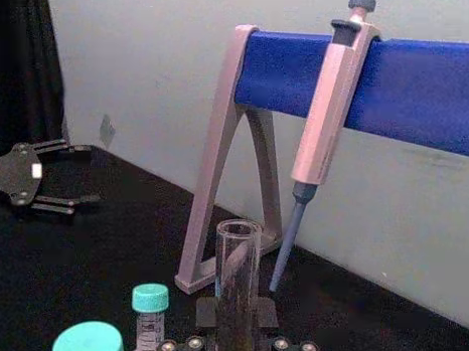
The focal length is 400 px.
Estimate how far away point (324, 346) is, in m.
0.368
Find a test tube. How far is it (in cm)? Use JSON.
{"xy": [241, 314], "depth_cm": 14.2}
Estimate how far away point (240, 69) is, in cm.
38.0
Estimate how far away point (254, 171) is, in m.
0.571
